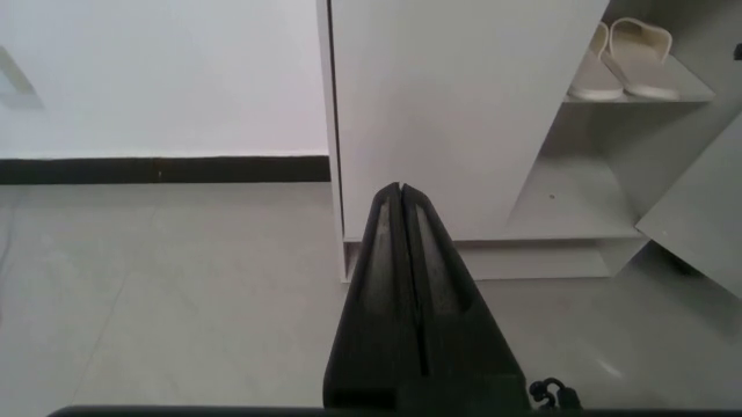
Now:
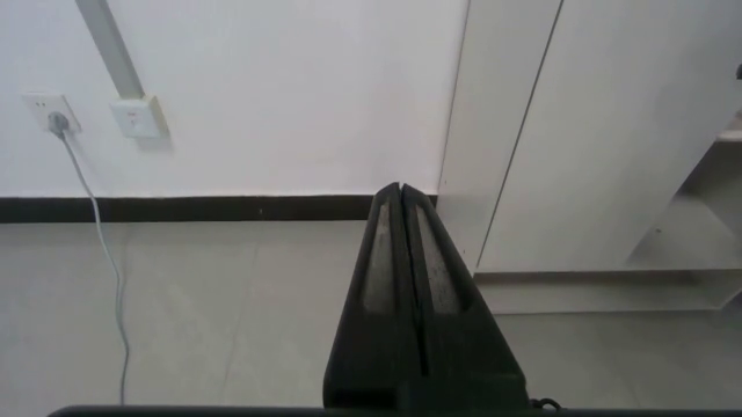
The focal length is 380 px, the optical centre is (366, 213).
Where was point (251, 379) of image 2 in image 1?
[118, 343]
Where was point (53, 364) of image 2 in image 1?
out of view
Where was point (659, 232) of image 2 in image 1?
[557, 197]
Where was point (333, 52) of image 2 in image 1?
out of view
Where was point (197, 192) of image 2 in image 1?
[85, 153]
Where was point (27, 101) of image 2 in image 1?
out of view
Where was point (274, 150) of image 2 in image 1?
[151, 107]
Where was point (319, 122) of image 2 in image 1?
[191, 76]
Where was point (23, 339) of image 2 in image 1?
out of view
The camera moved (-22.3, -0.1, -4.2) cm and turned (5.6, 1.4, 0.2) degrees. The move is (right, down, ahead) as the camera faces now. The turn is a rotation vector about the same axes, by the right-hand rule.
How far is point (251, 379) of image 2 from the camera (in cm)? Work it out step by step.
Same point in image 1: (118, 343)
Lens distortion: small
With the camera's turn undone = (118, 343) rotated by (-5.6, -1.4, -0.2) degrees = (95, 390)
Disparity in x = 95 − 251 = -156 px
Pixels from centre = 95 − 366 = -271 px
Depth = (focal length × move right − pixels from centre × move ahead) ÷ disparity = (380 × (-22.3) − (-271) × (-4.2)) ÷ (-156) = (-8474 − 1138.2) ÷ (-156) = -9612.2 ÷ (-156) = 61.6 cm
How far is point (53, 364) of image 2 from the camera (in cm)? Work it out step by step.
Same point in image 1: out of view, so can't triangulate
Depth ≈ 62.3 cm
